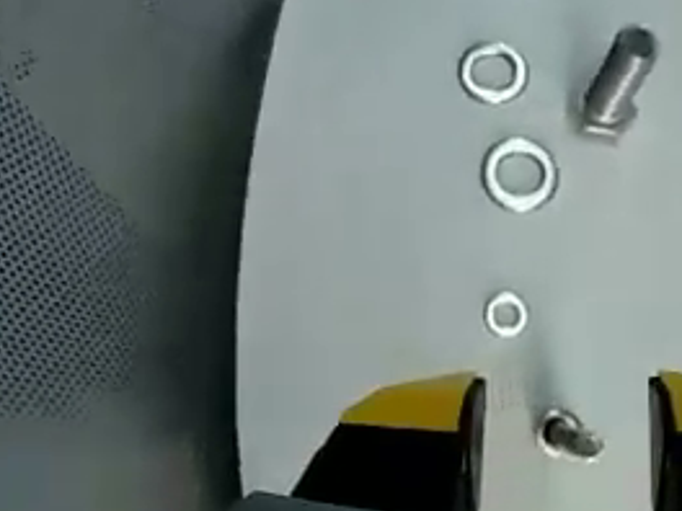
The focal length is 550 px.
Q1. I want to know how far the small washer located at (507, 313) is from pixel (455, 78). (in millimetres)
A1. 120 mm

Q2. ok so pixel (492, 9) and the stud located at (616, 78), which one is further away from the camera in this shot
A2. pixel (492, 9)

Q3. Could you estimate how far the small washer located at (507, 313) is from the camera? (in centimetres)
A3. 23.2 cm

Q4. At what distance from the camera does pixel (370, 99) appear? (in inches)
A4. 10.5 in

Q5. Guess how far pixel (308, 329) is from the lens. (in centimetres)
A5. 24.7 cm

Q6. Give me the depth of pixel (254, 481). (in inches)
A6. 9.4 in

